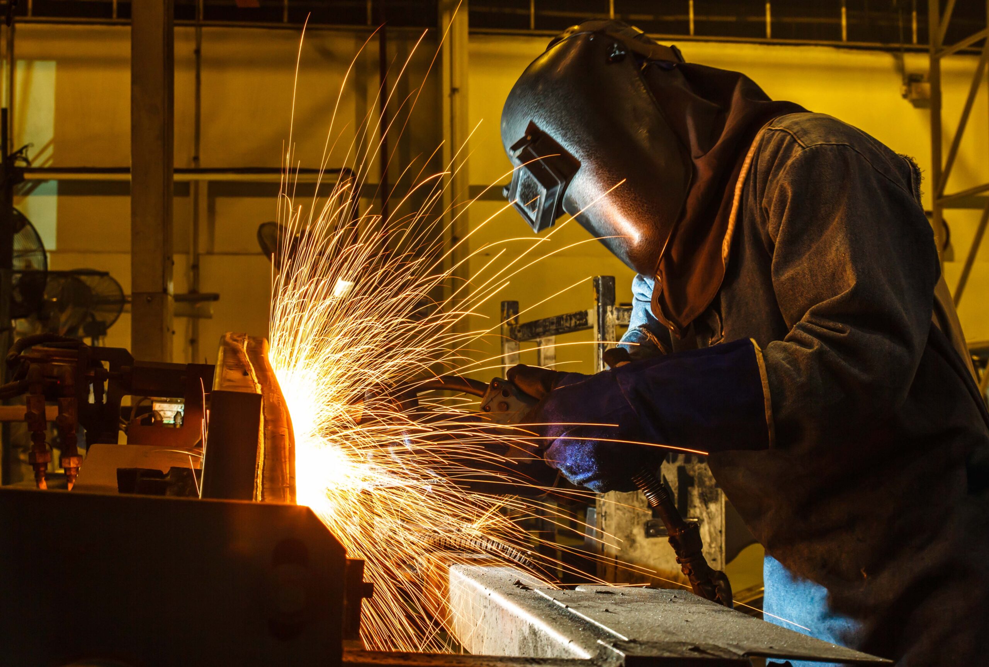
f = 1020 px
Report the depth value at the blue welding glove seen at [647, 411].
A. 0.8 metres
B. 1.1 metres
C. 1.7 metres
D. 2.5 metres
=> B
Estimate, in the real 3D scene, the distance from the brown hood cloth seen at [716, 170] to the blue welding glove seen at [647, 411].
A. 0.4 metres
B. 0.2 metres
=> A
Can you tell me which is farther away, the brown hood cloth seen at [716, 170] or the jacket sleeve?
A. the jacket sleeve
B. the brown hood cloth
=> B
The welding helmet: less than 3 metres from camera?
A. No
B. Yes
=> B
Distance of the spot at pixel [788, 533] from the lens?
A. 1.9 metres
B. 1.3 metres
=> B
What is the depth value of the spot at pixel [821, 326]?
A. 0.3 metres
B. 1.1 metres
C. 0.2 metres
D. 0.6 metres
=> B
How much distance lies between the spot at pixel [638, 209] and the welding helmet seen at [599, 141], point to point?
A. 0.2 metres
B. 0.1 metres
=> B
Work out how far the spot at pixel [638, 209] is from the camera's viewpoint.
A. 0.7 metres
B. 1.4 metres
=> B
